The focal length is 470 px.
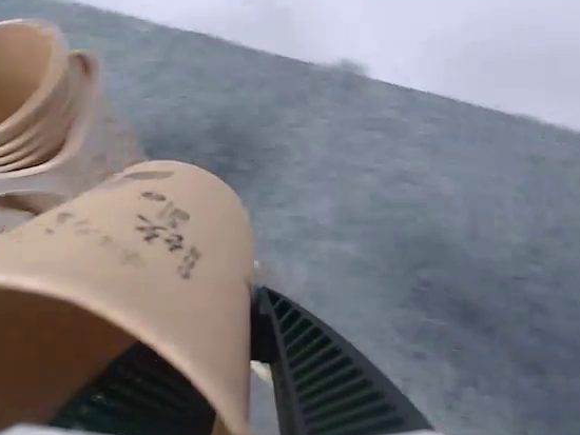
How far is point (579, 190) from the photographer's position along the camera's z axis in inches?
14.75

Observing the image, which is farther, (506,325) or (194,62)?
(194,62)

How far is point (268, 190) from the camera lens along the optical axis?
40.4 centimetres

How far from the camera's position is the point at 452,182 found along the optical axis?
15.30 inches

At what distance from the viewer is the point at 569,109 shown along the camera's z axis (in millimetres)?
404

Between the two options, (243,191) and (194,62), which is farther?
(194,62)

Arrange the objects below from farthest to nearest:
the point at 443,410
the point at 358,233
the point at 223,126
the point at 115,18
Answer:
the point at 115,18, the point at 223,126, the point at 358,233, the point at 443,410

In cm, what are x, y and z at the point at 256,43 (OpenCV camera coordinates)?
(-3.4, -17.7, 48.1)

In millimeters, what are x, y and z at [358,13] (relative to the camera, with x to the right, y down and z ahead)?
(58, -175, 406)

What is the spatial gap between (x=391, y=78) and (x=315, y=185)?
141mm

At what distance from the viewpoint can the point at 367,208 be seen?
388 mm

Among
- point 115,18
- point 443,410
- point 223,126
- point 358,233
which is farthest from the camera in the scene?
point 115,18

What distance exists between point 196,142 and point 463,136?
0.234 m

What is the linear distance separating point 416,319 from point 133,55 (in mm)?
369

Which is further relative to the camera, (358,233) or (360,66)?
(360,66)

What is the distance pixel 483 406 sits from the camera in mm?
320

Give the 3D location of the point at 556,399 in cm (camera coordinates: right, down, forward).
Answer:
(17.6, 12.1, 31.9)

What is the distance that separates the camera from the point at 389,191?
391mm

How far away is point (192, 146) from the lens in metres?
0.431

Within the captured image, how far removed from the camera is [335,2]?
0.406 m

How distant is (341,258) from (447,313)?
3.42 inches

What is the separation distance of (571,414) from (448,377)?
0.079 meters

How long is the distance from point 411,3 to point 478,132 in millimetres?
119
